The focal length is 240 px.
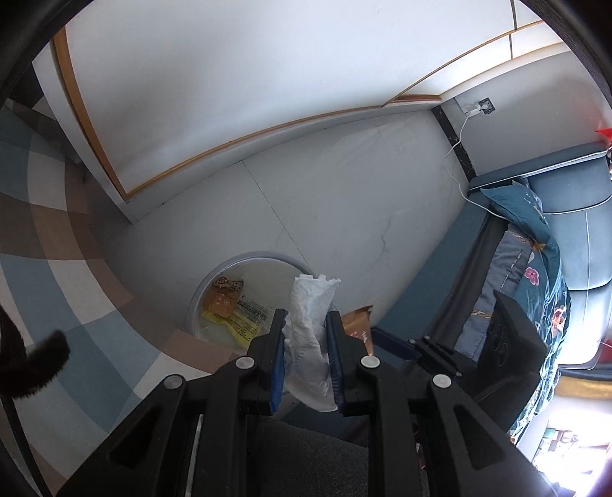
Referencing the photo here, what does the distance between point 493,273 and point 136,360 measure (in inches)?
27.00

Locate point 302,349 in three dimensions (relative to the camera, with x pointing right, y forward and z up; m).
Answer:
(-0.001, 0.094, -0.037)

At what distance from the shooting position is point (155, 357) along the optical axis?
0.551 feet

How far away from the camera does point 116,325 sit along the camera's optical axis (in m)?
0.153

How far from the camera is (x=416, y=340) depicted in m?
0.213

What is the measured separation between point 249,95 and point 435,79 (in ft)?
2.466

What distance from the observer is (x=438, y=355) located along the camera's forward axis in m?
0.190

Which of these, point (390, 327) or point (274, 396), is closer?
point (274, 396)

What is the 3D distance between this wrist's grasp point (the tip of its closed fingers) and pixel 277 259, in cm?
18.0

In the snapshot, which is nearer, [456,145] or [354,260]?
[354,260]

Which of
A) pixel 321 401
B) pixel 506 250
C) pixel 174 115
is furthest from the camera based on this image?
pixel 506 250

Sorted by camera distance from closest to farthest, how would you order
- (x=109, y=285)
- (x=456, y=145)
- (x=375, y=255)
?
(x=109, y=285), (x=375, y=255), (x=456, y=145)

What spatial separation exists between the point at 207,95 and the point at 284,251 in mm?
378

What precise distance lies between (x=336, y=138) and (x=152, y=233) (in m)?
0.577

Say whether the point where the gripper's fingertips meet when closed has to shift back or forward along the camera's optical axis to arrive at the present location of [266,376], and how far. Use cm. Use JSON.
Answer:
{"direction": "back", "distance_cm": 6.1}

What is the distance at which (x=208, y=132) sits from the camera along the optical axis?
30.6cm

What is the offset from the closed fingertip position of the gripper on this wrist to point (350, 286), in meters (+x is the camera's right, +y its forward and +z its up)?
(0.123, 0.488, -0.032)

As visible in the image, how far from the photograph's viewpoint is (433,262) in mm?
715

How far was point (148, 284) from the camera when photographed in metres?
0.398

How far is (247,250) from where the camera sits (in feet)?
1.643

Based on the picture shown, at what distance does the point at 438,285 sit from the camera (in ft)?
1.930

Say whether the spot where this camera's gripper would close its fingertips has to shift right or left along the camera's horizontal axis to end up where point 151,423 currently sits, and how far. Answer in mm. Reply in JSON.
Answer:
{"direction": "left", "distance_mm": 45}

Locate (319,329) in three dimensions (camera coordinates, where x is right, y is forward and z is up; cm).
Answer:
(0.7, 10.4, -3.1)

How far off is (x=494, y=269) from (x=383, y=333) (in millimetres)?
474

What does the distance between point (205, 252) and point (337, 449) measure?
1.387 ft

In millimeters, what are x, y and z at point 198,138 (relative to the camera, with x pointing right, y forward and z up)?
(-165, 305, 190)

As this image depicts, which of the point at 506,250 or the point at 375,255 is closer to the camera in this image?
the point at 506,250
